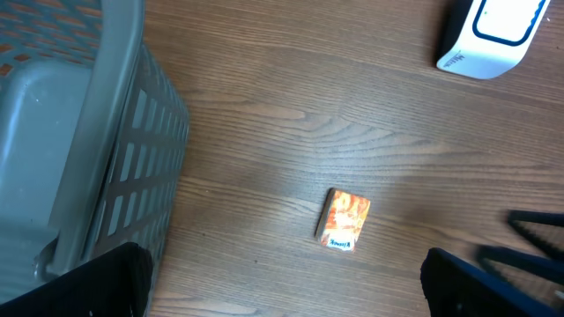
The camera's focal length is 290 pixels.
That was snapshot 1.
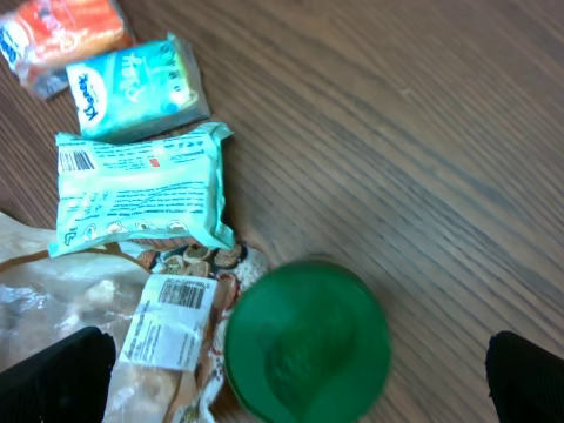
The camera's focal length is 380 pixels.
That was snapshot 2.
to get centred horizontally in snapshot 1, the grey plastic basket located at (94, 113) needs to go right.
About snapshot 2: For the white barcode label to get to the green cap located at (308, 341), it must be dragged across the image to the right.
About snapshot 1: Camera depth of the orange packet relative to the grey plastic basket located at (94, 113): farther.
